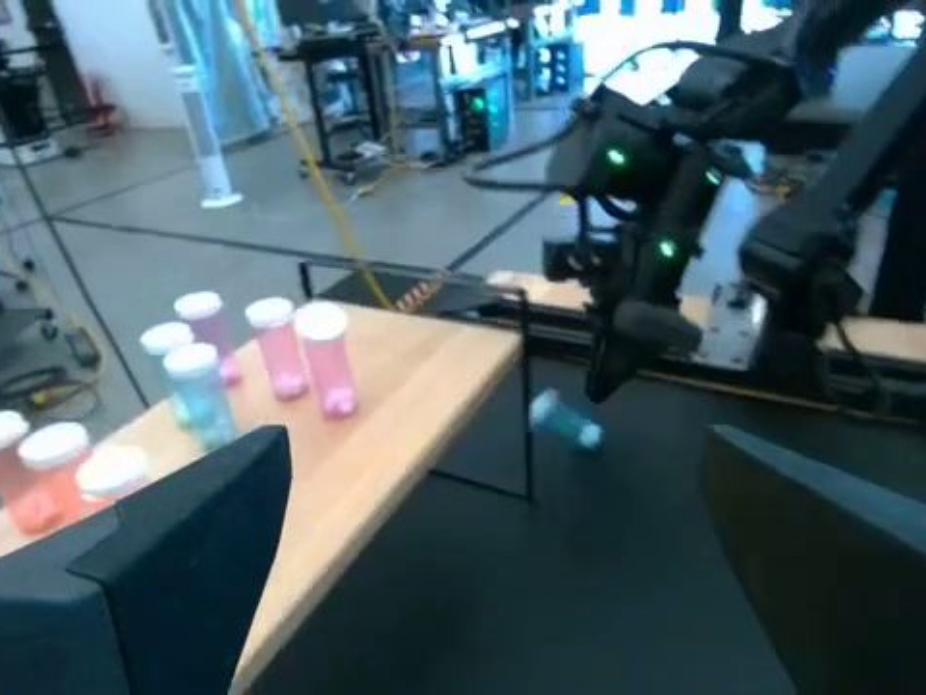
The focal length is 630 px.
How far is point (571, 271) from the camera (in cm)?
47.2
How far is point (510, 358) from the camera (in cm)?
42.5
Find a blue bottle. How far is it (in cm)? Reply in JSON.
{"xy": [190, 363], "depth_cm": 33.5}
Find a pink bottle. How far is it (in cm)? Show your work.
Location: (271, 311)
Endpoints: (265, 299), (299, 394)
Size in the image = √((299 - 265)² + (394 - 299)²) = 101 px
True size ≈ 6.4 cm
Depth = focal length · true size / size in the image = 630 · 6.4 / 101 = 39.9 cm
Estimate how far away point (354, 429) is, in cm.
36.8
